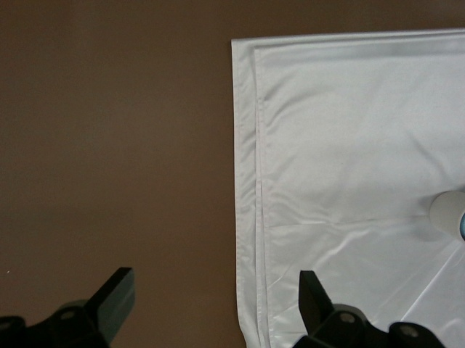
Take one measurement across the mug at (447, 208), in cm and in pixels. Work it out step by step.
Real size ≈ 8.3 cm
Opposite edges: (447, 191), (447, 233)
Size in the image = 233 - 191 = 42 px
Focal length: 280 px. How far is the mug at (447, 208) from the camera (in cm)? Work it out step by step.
Distance from the camera = focal length · real size / size in the image = 280 · 8.3 / 42 = 55.3 cm
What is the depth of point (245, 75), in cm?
53.9
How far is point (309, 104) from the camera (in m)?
0.542
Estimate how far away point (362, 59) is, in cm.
52.5
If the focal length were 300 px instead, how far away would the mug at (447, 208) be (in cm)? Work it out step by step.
Distance from the camera = focal length · real size / size in the image = 300 · 8.3 / 42 = 59.3 cm
